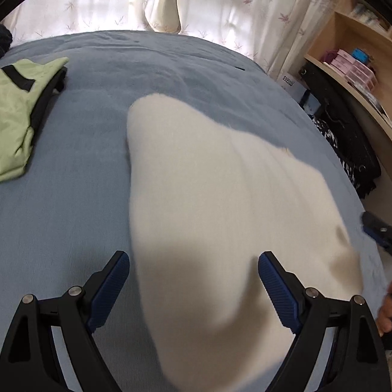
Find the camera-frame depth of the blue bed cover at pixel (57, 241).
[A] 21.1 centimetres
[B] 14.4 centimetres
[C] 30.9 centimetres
[B] 14.4 centimetres
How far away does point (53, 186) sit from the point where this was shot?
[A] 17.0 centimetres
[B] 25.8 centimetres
[A] 17.0 centimetres
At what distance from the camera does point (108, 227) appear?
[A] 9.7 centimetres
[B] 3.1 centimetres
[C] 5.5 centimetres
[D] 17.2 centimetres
[D] 17.2 centimetres
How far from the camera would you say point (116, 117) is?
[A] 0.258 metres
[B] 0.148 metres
[A] 0.258 metres
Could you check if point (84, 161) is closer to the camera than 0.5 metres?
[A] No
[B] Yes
[B] Yes
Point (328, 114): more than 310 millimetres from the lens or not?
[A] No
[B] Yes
[B] Yes
